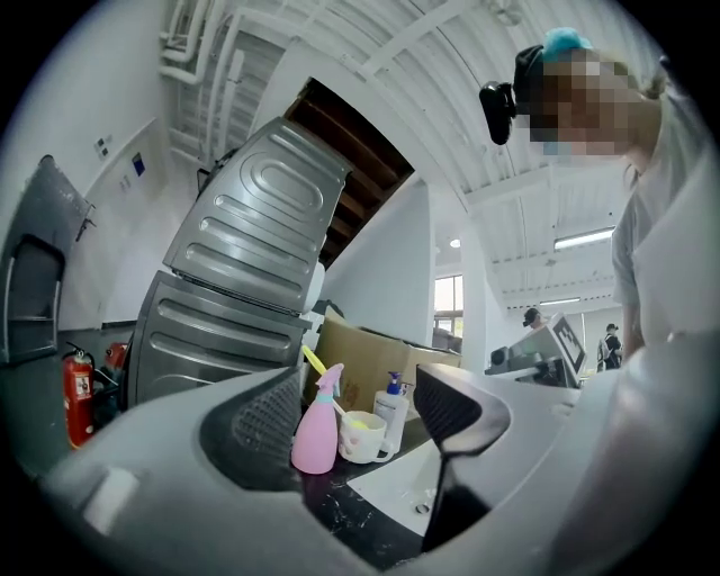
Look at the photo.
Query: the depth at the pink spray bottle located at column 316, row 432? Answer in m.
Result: 0.238 m
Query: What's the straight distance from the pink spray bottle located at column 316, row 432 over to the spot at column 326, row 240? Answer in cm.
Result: 199.8 cm
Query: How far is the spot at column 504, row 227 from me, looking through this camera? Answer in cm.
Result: 201.7 cm
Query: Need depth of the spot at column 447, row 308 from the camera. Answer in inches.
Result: 128.8 in
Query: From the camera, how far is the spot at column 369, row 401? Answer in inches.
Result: 20.0 in
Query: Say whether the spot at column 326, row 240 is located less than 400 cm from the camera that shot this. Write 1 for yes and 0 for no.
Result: 1
